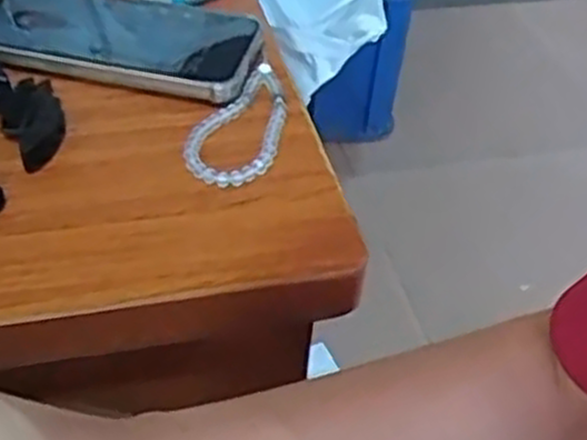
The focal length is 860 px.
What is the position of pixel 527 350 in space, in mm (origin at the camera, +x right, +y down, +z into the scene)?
(96, 54, 353)

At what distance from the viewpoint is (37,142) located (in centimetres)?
43.8

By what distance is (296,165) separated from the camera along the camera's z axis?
46.1 cm

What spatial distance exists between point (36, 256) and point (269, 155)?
0.132 meters

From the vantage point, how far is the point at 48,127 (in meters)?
0.445

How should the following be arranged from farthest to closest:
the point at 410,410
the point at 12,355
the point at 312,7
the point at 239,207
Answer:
1. the point at 312,7
2. the point at 239,207
3. the point at 12,355
4. the point at 410,410

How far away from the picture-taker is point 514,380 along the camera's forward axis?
1.135 feet

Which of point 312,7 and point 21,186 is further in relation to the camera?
point 312,7

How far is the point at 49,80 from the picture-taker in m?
0.490

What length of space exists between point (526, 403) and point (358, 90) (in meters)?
1.052

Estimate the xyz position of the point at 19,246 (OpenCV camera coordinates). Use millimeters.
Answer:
(-131, 13, 406)

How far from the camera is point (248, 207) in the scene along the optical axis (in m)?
0.434

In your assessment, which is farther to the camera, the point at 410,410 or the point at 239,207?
the point at 239,207

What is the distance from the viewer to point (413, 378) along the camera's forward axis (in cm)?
34.1

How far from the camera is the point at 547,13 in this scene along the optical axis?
5.905 feet

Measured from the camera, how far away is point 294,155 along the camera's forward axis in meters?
0.468

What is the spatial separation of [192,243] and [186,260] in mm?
14

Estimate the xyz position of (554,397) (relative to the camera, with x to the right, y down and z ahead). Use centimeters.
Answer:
(10.6, 7.2, 34.8)

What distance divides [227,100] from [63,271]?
148 mm

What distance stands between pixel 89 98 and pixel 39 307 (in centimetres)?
15.9

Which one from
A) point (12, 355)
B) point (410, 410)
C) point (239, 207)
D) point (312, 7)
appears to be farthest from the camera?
point (312, 7)

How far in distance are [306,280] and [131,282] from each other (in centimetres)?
8.1
